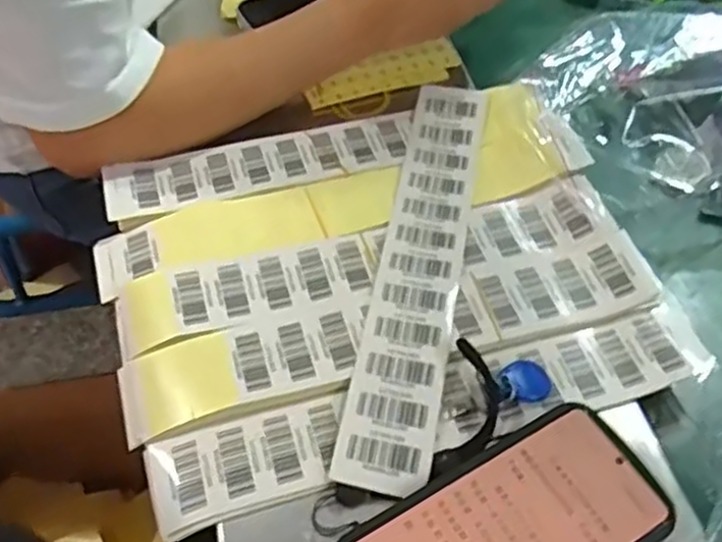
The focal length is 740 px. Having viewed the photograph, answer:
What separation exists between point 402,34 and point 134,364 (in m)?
0.295

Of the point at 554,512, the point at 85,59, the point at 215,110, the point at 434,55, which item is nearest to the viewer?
the point at 554,512

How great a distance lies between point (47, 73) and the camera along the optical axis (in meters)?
0.461

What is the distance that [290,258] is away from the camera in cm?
46.7

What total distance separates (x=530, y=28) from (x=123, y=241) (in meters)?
0.461

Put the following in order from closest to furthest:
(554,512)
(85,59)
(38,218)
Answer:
(554,512), (85,59), (38,218)

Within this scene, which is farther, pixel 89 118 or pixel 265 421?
pixel 89 118

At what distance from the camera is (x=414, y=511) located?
370 mm

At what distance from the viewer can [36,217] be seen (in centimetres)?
75.0

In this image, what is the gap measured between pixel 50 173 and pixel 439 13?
365 mm

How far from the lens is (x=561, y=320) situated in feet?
1.470

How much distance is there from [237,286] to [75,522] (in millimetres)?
599

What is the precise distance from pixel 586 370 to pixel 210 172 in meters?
0.281

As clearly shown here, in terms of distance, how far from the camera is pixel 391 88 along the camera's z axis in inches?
22.93

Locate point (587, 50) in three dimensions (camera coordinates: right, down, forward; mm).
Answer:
(169, -165, 553)

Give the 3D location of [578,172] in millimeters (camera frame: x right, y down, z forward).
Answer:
(149, -67, 505)

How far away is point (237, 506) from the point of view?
1.248 ft

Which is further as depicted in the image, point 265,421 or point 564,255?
point 564,255

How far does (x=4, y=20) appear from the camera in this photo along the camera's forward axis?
1.473 feet

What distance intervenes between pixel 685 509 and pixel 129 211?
0.381m

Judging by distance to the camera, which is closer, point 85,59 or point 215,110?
point 85,59

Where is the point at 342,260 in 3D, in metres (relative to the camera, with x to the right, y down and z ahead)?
(-0.012, -0.007, 0.470)

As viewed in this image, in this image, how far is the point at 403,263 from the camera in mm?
466
